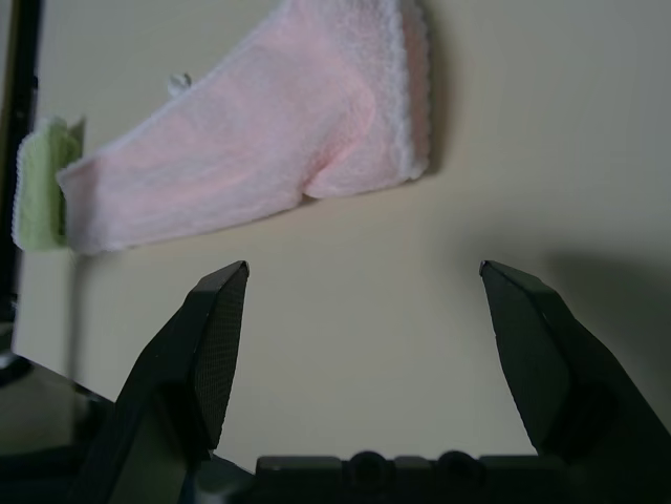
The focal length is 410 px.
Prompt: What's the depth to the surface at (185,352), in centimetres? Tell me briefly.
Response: From the lens, the surface at (185,352) is about 8.4 centimetres away.

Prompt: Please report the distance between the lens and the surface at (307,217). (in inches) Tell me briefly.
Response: The surface at (307,217) lies at roughly 10.5 inches from the camera.

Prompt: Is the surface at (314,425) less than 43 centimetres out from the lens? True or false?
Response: true

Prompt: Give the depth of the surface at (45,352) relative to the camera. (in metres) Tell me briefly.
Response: The estimated depth of the surface at (45,352) from the camera is 0.507 metres.

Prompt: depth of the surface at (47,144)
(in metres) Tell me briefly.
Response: Looking through the camera, the surface at (47,144) is about 0.499 metres away.

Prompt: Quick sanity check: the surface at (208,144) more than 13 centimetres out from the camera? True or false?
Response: true

